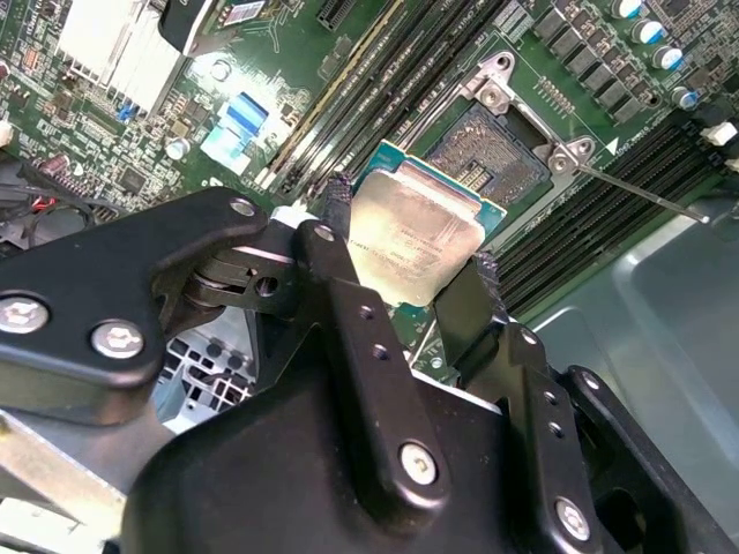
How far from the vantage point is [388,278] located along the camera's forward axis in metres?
0.154

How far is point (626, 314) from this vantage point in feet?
0.726

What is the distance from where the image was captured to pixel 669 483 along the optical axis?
0.290 feet

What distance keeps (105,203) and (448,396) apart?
8.93 inches

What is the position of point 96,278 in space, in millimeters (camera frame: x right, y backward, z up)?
(-41, -68, -1)

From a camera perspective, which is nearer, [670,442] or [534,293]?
[670,442]

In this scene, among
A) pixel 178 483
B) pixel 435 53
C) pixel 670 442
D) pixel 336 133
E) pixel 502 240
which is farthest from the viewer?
pixel 502 240

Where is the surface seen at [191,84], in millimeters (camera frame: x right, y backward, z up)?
(-81, -209, 87)

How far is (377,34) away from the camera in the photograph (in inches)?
7.48

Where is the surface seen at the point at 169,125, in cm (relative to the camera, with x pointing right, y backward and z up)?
(-9.6, -22.0, 7.2)

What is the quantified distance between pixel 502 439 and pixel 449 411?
0.012 metres

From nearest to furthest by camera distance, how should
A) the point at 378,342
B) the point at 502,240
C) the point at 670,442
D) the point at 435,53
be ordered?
1. the point at 378,342
2. the point at 670,442
3. the point at 435,53
4. the point at 502,240

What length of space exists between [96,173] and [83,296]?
0.207 m

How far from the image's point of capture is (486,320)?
5.14 inches

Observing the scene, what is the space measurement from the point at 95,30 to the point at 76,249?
168 mm

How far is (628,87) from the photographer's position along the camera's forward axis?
0.638ft

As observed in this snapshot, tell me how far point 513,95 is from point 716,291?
0.396 feet

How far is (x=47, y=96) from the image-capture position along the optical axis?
0.216 m

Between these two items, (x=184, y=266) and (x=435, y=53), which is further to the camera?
(x=435, y=53)

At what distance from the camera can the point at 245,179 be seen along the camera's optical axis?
233mm

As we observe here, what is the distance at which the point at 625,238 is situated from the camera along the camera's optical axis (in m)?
0.231

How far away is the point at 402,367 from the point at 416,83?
0.158m

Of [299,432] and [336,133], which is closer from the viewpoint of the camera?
[299,432]
